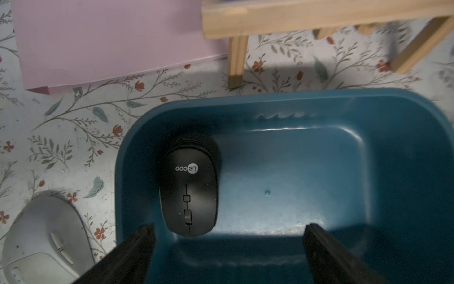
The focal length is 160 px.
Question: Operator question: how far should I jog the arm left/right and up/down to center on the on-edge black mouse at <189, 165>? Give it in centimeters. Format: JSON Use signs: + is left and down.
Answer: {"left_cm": 3.3, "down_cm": -0.5}

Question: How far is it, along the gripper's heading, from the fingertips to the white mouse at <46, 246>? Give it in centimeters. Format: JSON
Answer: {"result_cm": 2.8}

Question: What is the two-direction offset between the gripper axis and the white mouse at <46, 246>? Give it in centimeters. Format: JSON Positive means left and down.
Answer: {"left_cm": 16.7, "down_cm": 5.9}

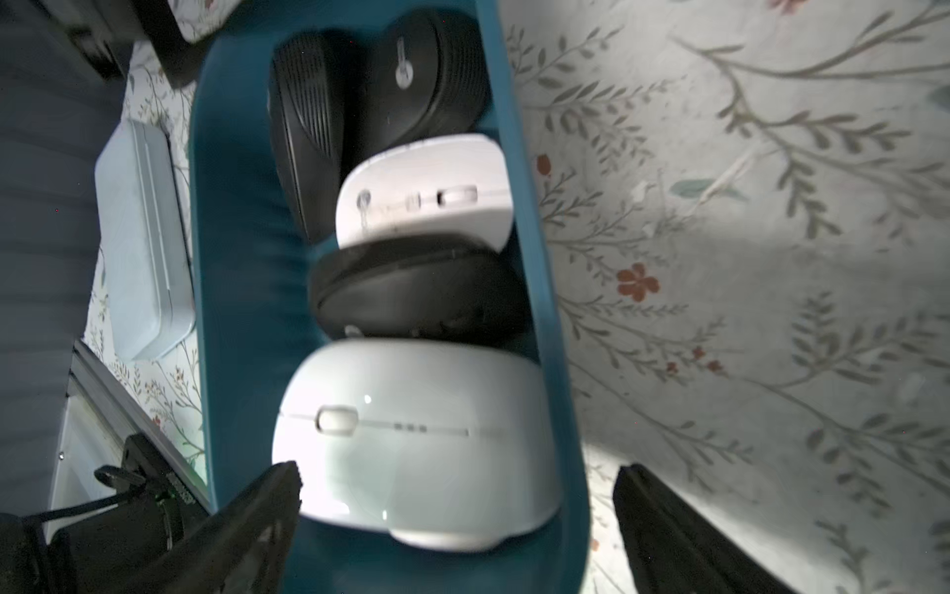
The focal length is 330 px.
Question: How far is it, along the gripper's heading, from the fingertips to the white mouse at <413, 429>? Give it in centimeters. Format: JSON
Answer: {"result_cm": 2.1}

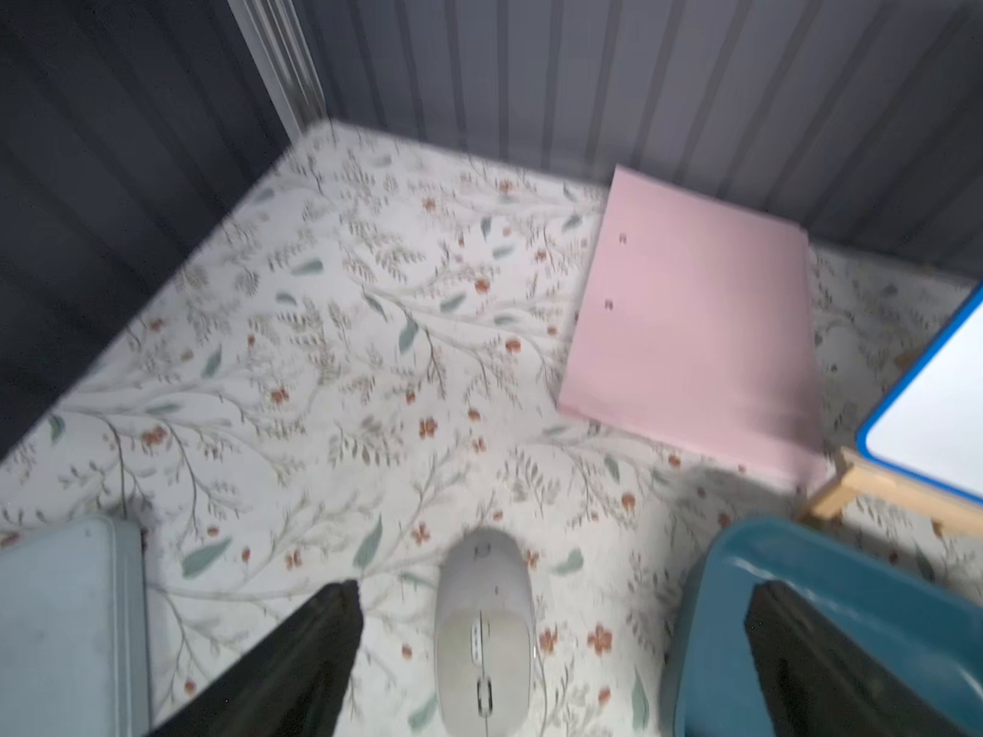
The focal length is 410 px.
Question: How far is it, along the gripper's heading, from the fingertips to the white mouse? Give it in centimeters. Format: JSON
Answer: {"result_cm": 9.5}

